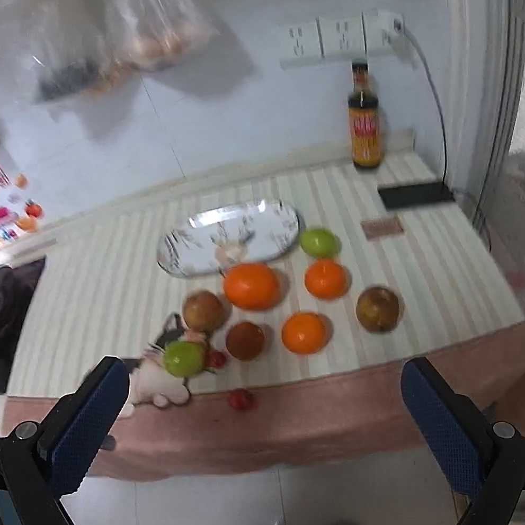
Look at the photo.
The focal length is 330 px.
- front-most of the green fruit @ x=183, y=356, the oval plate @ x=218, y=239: The green fruit.
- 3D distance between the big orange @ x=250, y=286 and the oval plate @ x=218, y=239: 18.6 cm.
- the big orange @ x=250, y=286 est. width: 8.7 cm.
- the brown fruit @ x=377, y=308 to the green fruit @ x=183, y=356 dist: 28.1 cm.
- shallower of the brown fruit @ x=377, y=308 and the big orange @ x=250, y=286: The brown fruit.
